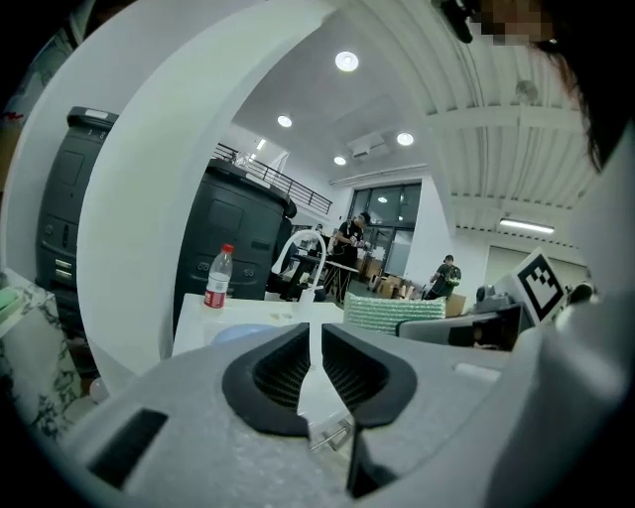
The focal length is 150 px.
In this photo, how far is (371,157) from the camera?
5.192 metres

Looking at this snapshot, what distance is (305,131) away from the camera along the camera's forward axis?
15.379 feet

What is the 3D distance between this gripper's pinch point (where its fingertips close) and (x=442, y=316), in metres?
0.132

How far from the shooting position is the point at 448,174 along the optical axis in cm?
174.1

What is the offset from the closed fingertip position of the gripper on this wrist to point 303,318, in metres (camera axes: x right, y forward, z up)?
(-0.067, 0.479, -0.232)

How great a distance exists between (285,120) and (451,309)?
7658 millimetres

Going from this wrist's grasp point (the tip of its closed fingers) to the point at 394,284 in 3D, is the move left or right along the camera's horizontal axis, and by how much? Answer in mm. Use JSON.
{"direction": "right", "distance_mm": 2381}

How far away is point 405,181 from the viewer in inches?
200.05

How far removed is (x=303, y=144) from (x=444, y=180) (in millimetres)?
5452

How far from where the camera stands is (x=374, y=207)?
21.087 feet

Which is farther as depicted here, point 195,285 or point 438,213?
point 438,213

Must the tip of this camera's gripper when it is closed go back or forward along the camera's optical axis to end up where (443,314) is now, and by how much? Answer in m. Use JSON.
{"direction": "forward", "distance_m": 0.020}

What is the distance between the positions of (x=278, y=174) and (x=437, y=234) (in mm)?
6174

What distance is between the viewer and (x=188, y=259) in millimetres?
539

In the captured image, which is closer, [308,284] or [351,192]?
[308,284]

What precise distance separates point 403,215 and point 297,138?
5.164 metres

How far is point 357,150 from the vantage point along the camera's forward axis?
501.8cm

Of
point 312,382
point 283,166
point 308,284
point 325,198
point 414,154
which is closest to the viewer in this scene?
point 312,382

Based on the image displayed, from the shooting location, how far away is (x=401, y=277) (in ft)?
15.288

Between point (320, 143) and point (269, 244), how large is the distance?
605.5 cm

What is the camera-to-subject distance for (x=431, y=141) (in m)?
1.322

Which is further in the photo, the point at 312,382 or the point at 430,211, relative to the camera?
the point at 430,211

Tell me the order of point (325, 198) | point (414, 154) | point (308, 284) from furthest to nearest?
point (325, 198), point (414, 154), point (308, 284)

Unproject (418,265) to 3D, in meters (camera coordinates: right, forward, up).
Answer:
(3.271, 4.315, -0.485)

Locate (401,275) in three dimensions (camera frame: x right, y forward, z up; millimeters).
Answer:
(2989, 4889, -886)

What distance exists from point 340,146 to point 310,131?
130.7 cm

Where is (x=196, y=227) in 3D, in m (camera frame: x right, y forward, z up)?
(-0.524, 0.547, 0.099)
